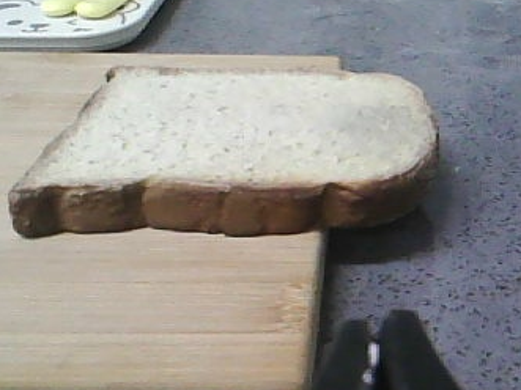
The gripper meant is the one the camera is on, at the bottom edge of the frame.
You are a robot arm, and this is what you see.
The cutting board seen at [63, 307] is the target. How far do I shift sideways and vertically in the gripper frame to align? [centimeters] 9.2 centimeters to the left, then 4.7 centimeters down
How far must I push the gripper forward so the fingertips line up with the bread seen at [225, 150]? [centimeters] about 16.1 centimeters
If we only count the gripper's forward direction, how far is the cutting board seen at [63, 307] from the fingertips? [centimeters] about 9.6 centimeters
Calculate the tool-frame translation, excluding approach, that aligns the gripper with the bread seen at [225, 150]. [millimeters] 56 millimeters to the left, then 21 millimeters down
